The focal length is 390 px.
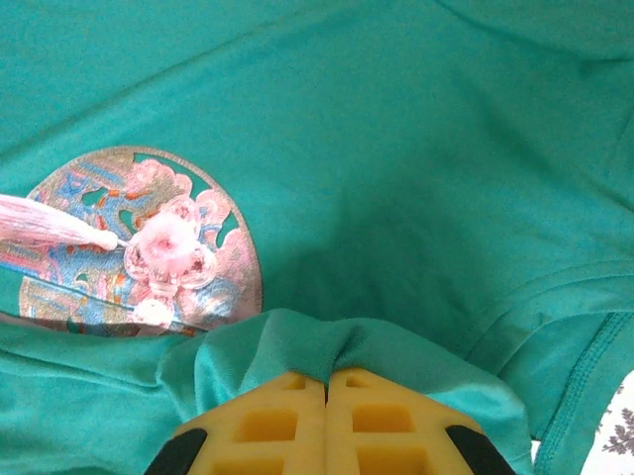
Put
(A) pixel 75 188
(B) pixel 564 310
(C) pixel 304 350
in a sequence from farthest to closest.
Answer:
(A) pixel 75 188, (B) pixel 564 310, (C) pixel 304 350

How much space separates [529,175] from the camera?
18.1cm

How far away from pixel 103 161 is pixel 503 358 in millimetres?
219

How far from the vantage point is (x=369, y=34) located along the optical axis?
18.7 centimetres

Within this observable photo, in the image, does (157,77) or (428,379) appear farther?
(157,77)

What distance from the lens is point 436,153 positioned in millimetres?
184

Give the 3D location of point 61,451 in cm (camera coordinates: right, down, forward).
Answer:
(-13.0, 10.8, 19.3)

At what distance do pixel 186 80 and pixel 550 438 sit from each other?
246mm

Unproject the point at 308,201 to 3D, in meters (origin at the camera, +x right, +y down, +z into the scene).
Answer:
(-0.006, -0.017, 0.188)

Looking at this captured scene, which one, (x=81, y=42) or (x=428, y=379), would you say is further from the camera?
(x=81, y=42)

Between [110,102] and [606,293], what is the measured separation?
257 millimetres

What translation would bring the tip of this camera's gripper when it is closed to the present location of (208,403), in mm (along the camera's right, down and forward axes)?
(-34, 13, 19)

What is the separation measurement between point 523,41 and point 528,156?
56 mm

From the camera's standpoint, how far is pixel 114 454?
19.2cm

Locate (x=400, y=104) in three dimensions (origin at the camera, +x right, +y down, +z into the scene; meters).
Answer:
(0.039, -0.064, 0.186)

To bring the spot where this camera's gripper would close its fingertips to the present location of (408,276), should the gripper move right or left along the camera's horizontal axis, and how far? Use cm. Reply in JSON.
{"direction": "right", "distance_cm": 4.1}

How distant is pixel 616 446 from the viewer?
0.179 meters

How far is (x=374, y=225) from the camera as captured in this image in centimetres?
18.6

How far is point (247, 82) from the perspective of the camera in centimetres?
19.1

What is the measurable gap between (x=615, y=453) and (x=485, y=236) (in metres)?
0.118

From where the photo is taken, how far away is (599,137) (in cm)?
17.8

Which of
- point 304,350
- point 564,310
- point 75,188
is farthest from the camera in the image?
point 75,188

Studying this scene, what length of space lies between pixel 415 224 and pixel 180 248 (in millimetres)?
116

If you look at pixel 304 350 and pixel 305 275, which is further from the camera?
pixel 305 275

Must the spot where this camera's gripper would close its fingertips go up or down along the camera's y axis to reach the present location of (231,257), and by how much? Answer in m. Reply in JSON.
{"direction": "up", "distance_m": 0.025}

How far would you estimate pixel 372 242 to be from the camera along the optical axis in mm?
186

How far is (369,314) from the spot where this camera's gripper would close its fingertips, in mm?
96
